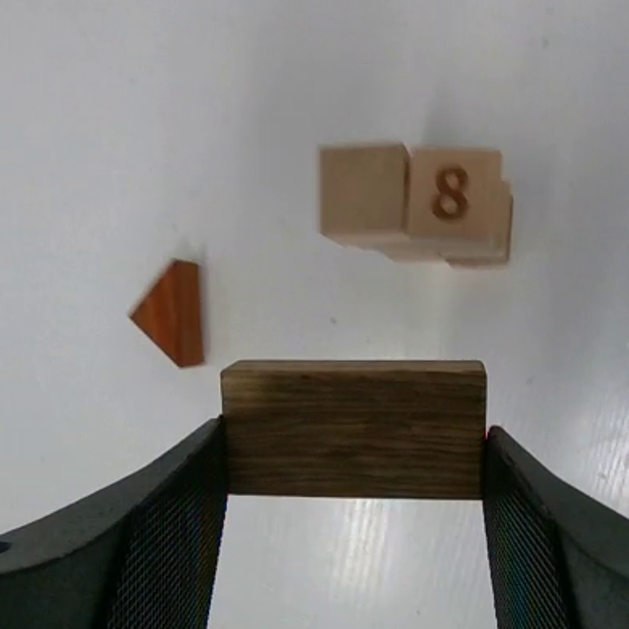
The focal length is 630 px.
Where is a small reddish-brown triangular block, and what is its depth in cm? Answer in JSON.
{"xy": [172, 311], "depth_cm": 34.1}
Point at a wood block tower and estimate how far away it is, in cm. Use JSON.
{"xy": [417, 198], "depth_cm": 21.1}
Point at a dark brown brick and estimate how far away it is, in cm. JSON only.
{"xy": [353, 428], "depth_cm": 14.0}
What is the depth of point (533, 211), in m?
0.33
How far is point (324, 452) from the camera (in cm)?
14.2
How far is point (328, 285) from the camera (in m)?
0.35
